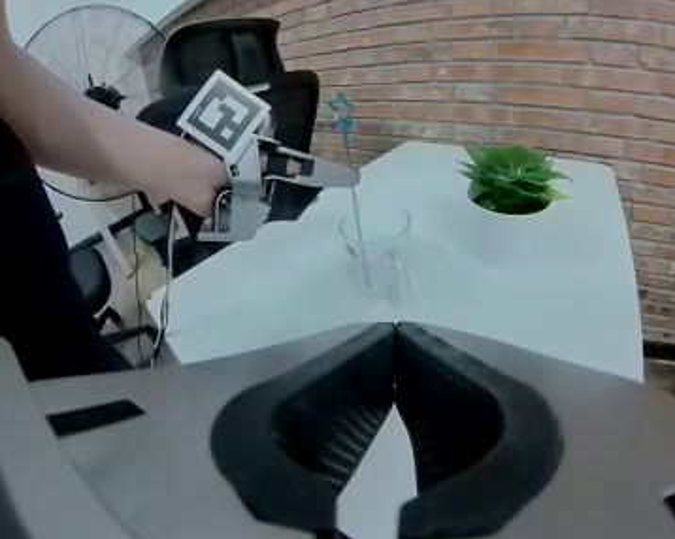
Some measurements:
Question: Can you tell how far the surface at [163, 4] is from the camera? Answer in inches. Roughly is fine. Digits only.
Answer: 41

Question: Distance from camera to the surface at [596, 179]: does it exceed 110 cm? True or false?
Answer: False.

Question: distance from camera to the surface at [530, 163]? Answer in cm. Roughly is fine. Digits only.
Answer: 29

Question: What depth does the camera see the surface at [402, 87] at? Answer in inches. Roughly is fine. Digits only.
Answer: 29

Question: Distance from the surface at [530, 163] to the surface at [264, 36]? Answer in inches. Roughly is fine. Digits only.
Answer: 27

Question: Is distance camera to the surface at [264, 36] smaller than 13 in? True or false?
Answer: False.

